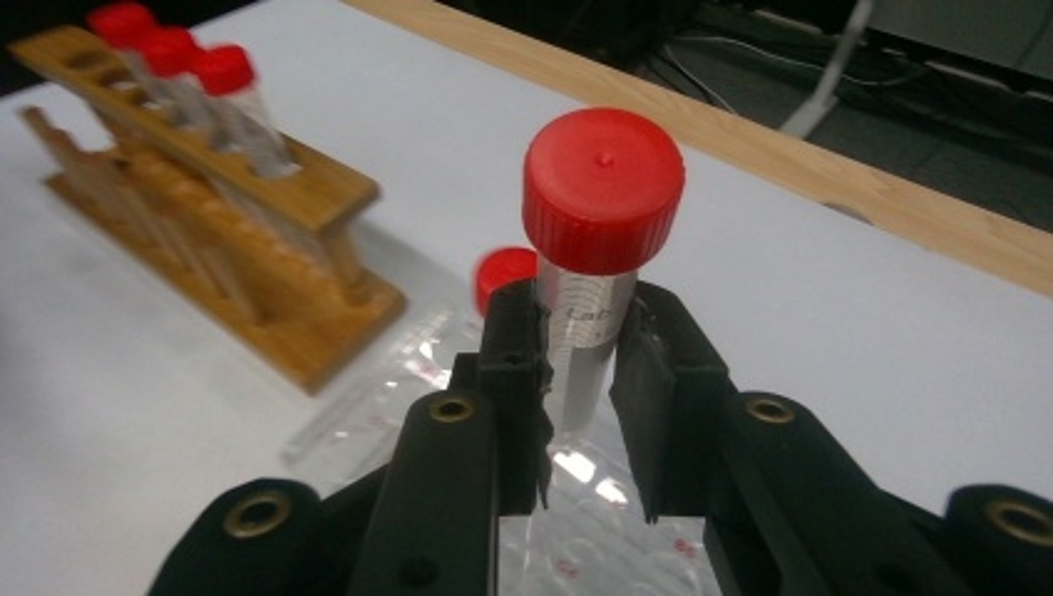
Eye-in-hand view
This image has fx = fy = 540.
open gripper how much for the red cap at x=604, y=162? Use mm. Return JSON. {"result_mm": 20}
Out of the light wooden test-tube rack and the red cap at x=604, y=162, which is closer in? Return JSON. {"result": "red cap"}
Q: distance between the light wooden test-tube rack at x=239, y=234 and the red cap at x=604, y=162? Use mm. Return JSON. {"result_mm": 292}
